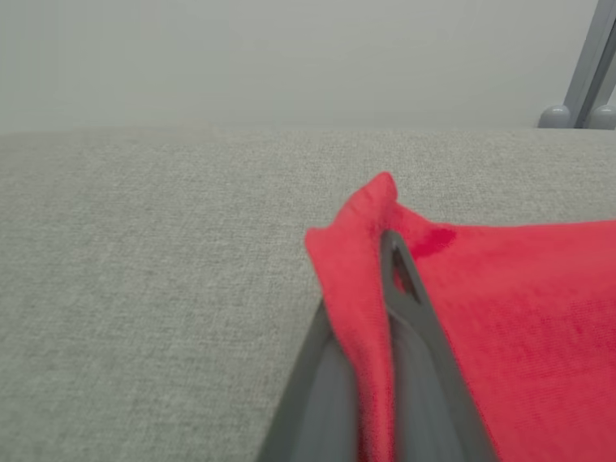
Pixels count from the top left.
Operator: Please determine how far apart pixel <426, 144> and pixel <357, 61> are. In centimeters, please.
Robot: roughly 29.6 cm
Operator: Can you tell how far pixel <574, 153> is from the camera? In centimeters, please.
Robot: roughly 22.1 cm
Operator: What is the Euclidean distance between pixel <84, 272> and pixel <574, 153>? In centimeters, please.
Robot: roughly 27.0 cm
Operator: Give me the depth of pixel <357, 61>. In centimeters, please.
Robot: roughly 49.8 cm
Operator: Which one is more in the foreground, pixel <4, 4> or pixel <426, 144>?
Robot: pixel <426, 144>
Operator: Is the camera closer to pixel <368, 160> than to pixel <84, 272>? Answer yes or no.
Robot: no
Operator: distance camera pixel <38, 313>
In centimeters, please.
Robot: roughly 17.5 cm
